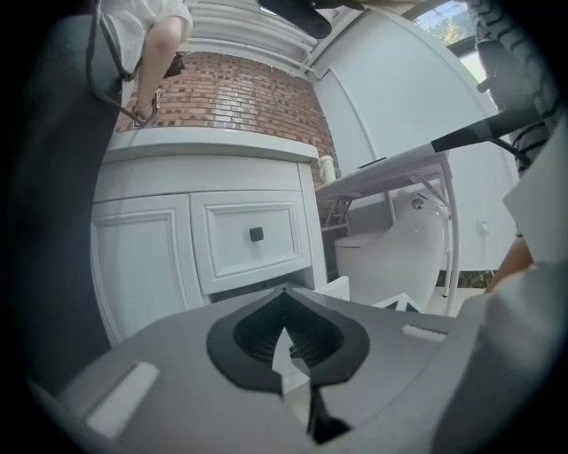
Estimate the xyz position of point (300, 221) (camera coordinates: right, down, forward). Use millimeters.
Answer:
(44, -13, 379)

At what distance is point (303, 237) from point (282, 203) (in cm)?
11.4

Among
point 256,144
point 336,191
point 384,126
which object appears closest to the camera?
point 256,144

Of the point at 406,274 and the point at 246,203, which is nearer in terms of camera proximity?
the point at 246,203

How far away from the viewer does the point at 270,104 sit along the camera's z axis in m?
0.934

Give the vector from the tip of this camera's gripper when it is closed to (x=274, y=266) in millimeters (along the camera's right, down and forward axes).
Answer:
(-34, 49, 216)

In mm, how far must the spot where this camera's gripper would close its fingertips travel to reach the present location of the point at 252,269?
214

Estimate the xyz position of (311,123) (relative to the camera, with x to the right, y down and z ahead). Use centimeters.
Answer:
(27.4, -104.1, 115.7)

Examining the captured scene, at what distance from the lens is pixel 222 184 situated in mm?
284

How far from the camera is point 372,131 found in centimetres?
89.8

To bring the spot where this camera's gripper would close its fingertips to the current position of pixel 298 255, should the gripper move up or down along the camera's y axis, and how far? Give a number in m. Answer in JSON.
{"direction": "down", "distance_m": 0.031}

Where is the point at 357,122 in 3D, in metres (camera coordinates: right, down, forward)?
(0.682, -0.976, 0.991)

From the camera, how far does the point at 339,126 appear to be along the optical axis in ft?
3.802

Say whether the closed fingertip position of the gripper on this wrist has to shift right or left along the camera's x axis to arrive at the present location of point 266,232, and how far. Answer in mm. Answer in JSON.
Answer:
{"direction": "left", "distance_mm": 53}

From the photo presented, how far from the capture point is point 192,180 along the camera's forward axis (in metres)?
0.251

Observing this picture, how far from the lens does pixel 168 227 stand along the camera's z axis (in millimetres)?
223

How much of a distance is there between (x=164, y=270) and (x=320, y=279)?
0.411 meters

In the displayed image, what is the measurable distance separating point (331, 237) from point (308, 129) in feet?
3.382

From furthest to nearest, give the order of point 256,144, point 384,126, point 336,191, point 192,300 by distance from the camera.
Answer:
point 384,126
point 336,191
point 256,144
point 192,300

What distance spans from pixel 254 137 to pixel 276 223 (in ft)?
0.731

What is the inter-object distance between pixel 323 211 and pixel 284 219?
0.798 meters

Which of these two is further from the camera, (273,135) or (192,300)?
(273,135)

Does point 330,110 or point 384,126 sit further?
point 330,110

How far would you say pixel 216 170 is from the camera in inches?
11.00

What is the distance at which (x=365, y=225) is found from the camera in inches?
42.95

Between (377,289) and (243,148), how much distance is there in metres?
0.828

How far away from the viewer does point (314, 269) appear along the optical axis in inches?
15.33
